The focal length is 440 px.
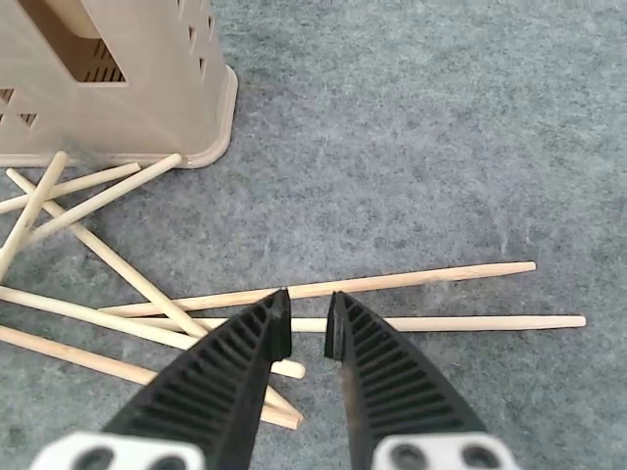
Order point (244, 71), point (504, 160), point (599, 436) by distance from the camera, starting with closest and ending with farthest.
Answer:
point (599, 436)
point (504, 160)
point (244, 71)

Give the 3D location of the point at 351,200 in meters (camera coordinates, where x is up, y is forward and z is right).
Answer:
(0.017, 0.211, 0.013)

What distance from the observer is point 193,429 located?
8.0 centimetres

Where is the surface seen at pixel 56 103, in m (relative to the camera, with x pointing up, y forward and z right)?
(0.057, 0.188, -0.113)

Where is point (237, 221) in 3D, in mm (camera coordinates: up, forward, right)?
(7, 209, -41)

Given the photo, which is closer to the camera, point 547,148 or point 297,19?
point 547,148

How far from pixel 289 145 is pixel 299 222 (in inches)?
1.78

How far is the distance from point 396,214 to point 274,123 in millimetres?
82

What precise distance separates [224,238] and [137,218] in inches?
1.75

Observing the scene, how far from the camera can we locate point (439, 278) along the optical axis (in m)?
0.190

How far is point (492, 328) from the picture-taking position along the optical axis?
0.179m

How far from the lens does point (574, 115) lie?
226mm

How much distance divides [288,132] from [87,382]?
0.480ft

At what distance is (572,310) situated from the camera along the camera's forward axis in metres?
0.183

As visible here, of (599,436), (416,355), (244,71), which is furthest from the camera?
(244,71)

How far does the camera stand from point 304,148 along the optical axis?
0.226 meters

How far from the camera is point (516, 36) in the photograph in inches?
10.00

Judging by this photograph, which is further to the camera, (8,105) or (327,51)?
(327,51)

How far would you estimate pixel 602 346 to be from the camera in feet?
0.579

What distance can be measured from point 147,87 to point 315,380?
0.135 m

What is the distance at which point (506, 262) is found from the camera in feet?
0.633

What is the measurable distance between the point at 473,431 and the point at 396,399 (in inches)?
0.62

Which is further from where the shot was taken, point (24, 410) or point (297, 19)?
point (297, 19)
